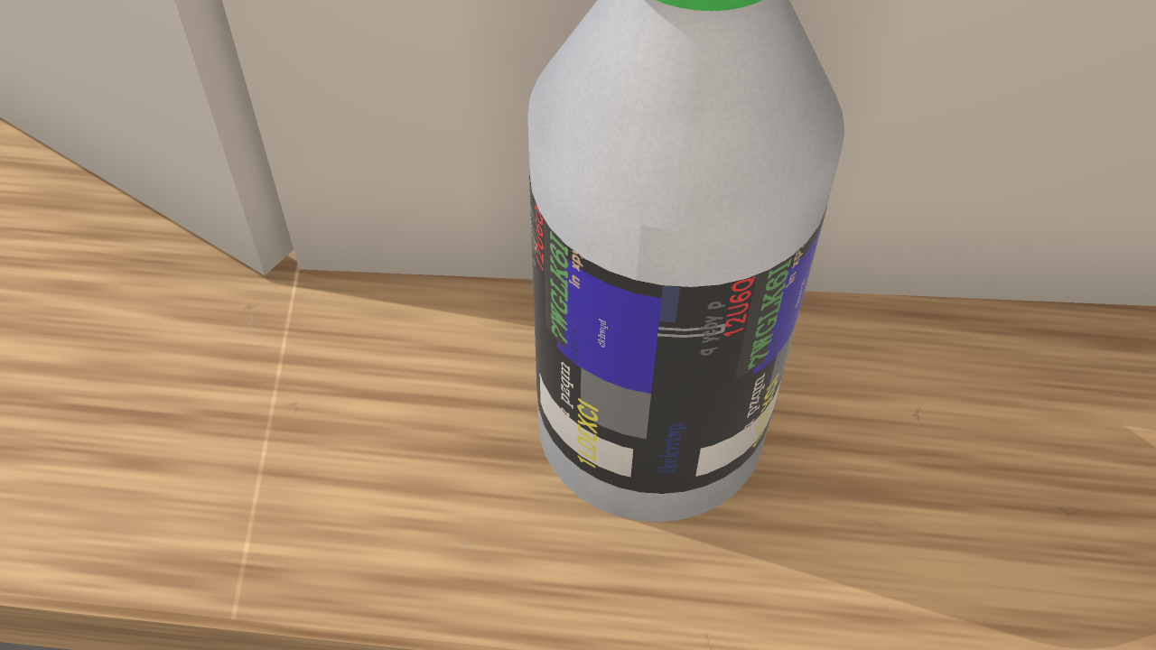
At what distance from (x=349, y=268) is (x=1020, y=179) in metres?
0.190

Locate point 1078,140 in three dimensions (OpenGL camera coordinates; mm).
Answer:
(126, 46, -285)

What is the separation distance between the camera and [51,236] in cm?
34.7

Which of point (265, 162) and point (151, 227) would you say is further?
point (151, 227)

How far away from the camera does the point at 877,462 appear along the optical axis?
0.301 meters

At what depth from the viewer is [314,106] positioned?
28.8cm

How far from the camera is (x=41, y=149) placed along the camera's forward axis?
37.0 cm

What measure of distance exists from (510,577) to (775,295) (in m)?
0.103

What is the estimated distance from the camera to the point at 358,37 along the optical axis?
0.270 meters

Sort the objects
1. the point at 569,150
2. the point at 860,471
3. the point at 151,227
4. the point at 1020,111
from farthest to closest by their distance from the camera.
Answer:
the point at 151,227 → the point at 860,471 → the point at 1020,111 → the point at 569,150

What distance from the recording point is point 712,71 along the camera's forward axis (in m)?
0.191

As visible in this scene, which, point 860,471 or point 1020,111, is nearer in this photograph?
point 1020,111

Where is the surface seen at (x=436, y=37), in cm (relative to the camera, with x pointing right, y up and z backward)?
(-3.4, 6.8, -26.9)

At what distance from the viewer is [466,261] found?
333 millimetres

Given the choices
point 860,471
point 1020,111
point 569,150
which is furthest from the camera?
point 860,471

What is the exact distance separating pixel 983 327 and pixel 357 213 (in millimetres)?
183

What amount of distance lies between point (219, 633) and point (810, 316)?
18.2 cm

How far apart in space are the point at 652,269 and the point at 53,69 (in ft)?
0.680

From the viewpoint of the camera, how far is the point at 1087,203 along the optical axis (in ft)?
0.992

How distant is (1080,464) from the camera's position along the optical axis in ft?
0.989

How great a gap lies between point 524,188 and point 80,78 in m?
0.129

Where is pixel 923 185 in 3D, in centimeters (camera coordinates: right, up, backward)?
(9.1, 3.7, -30.0)

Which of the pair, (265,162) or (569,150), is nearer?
(569,150)
